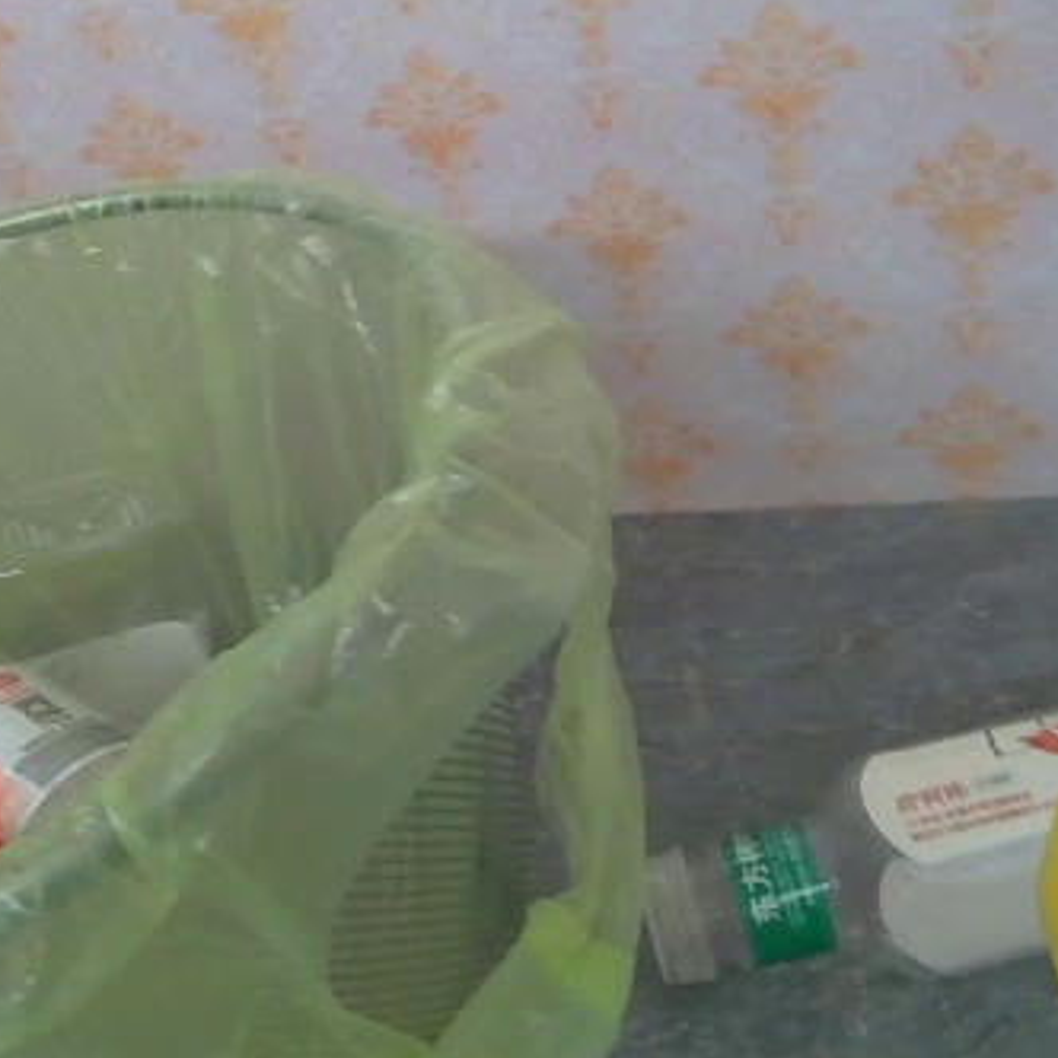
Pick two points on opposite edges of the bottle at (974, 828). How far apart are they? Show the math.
Real span ≈ 7.0 cm
Edges: (952, 742), (1007, 958)
Span in the image = √((1007 − 952)² + (958 − 742)²) = 223 px
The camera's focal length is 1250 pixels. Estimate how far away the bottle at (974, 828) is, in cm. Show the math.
Depth = focal length × real span / span in the image = 1250 × 7.0 / 223 = 39.2 cm
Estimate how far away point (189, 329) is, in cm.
38.5
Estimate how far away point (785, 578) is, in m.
0.566
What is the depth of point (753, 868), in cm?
40.1
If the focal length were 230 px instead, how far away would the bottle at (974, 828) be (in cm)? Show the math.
Depth = focal length × real span / span in the image = 230 × 7.0 / 223 = 7.2 cm
